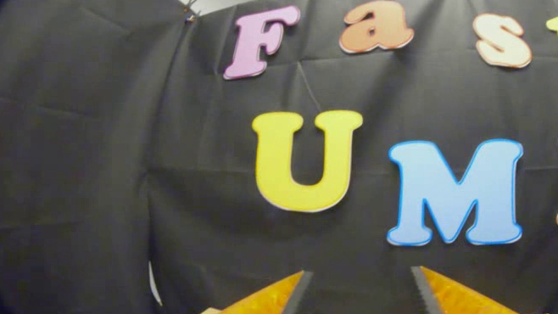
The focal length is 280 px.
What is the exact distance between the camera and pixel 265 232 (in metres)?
0.835

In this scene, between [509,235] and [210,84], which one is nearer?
[509,235]

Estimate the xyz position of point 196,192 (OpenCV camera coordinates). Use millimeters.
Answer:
(-311, 142, 965)

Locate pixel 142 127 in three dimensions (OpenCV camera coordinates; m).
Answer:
(-0.594, -0.134, 1.056)

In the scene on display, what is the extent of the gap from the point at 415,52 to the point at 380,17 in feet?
0.726

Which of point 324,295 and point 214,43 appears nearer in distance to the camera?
point 324,295

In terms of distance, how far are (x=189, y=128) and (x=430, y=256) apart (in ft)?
3.187

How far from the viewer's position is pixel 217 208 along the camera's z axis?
3.014ft

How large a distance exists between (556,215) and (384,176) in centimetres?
55.3

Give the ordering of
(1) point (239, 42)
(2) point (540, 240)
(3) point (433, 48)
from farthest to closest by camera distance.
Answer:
(1) point (239, 42) > (3) point (433, 48) > (2) point (540, 240)

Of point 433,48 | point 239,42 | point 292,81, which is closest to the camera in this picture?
point 433,48

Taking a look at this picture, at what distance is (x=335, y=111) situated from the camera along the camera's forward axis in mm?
790

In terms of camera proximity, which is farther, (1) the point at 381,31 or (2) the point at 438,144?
(1) the point at 381,31

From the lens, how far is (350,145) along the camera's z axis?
2.471 ft

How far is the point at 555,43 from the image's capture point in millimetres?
460

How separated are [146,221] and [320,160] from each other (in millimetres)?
792

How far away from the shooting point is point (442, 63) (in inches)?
25.82

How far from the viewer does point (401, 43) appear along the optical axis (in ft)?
2.406

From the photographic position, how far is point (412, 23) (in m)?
0.728

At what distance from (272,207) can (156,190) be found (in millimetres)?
549

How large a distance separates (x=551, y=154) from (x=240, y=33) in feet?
4.073

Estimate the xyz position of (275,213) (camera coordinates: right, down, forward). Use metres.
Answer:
(-0.017, 0.196, 0.825)

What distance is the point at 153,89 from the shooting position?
109.7 cm
